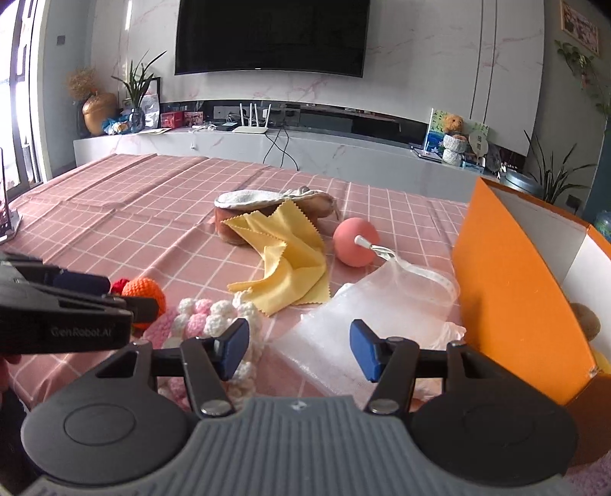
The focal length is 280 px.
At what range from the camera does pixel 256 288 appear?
254 mm

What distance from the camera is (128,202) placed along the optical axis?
1.390 feet

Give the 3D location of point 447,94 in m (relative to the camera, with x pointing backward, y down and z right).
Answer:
(-1.300, -0.933, 0.851)

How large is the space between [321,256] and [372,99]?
1.502m

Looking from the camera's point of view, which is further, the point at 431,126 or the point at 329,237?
the point at 431,126

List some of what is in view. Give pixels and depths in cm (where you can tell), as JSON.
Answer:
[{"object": "open orange box", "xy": [512, 286], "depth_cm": 15.7}, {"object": "white mesh bag", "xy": [374, 313]}, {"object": "brown plush", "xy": [586, 321]}, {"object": "brown fleece-lined slipper", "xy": [267, 208], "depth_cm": 32.0}, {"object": "yellow cloth", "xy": [290, 263], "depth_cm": 28.3}, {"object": "pink ball", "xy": [355, 246], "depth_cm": 28.2}]

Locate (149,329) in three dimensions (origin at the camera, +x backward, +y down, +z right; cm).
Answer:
(-18.4, 5.4, -11.0)

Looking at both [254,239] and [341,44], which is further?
[341,44]

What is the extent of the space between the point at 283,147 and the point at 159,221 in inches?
47.83

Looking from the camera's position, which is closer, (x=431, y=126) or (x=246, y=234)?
(x=246, y=234)

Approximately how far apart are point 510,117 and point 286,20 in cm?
144.1

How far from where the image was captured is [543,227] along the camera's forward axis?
271mm

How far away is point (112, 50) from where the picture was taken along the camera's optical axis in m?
1.439

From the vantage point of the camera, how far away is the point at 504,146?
135.3 cm

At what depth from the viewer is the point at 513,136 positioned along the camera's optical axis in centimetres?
129.7

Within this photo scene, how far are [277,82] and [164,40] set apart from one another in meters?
0.930

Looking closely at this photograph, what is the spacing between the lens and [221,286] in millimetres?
269

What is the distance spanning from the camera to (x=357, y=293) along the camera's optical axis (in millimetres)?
221
